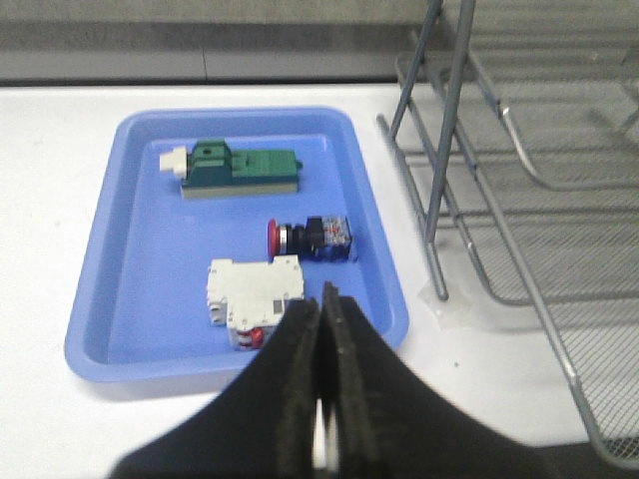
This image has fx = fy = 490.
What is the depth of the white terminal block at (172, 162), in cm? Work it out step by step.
Real size ≈ 2.7 cm
Edge pixels: (160, 162), (186, 162)
Size in pixels = 186 − 160 = 26 px
Distance = focal length × real size / size in pixels = 490 × 2.7 / 26 = 50.9 cm
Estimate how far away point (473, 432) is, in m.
0.064
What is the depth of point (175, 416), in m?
0.360
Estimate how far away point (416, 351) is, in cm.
41.1
